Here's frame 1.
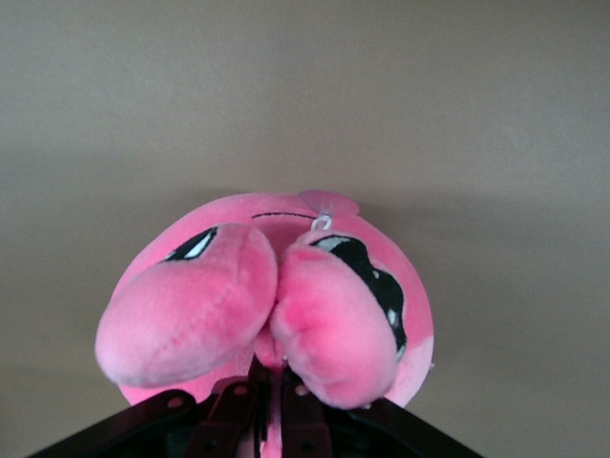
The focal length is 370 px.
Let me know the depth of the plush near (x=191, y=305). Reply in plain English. Measured from the camera, the plush near (x=191, y=305) is 4.0 inches away.
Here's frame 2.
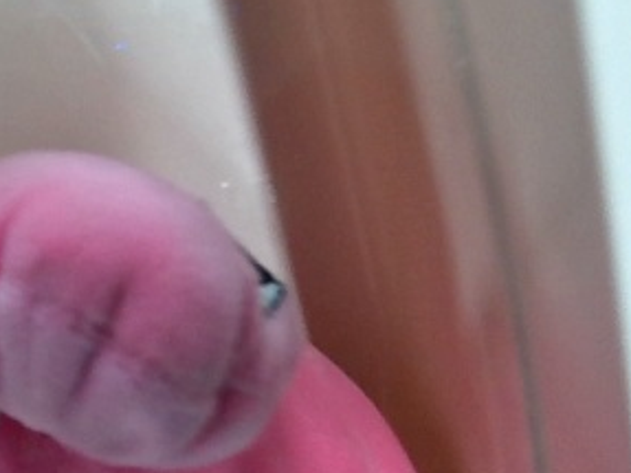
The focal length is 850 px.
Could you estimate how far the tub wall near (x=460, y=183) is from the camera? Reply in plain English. Relative to the camera, the tub wall near (x=460, y=183) sits at a depth of 10.3 inches.
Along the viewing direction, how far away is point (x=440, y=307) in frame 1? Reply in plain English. From the lens, point (x=440, y=307) in frame 1 is about 10.8 inches away.
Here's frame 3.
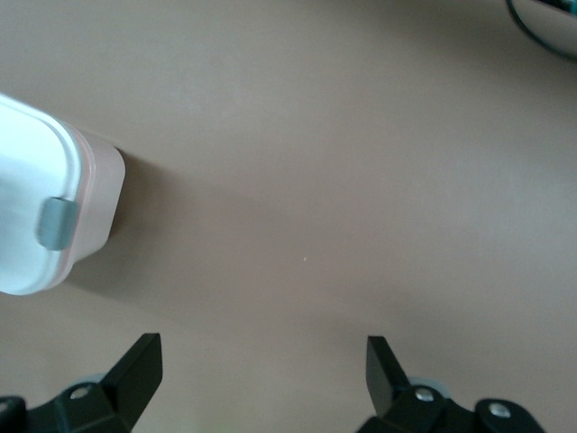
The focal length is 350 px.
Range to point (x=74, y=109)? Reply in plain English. Looking through the camera, point (x=74, y=109) is about 22.8 inches away.
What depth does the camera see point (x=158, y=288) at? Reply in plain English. From where the picture was taken, point (x=158, y=288) is about 24.1 inches away.
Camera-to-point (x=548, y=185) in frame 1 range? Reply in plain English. The picture puts point (x=548, y=185) in frame 1 at a depth of 10.0 inches.
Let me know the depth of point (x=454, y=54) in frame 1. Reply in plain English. Looking through the camera, point (x=454, y=54) in frame 1 is about 9.3 inches away.
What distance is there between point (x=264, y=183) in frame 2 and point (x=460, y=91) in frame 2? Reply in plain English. Taking depth into account, point (x=264, y=183) in frame 2 and point (x=460, y=91) in frame 2 are 2.4 inches apart.
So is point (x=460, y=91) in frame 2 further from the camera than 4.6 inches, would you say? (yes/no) Yes
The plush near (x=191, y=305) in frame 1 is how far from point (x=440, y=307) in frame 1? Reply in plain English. Taking depth into account, point (x=440, y=307) in frame 1 and the plush near (x=191, y=305) in frame 1 are 8.6 inches apart.
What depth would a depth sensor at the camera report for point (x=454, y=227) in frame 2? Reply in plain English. The z-distance from the camera to point (x=454, y=227) in frame 2 is 10.4 inches.
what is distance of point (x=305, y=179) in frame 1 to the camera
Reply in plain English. Point (x=305, y=179) in frame 1 is at a depth of 10.0 inches.
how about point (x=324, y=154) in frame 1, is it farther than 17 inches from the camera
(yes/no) No
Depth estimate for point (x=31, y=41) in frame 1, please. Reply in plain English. Relative to the camera, point (x=31, y=41) in frame 1 sits at a depth of 9.3 inches.
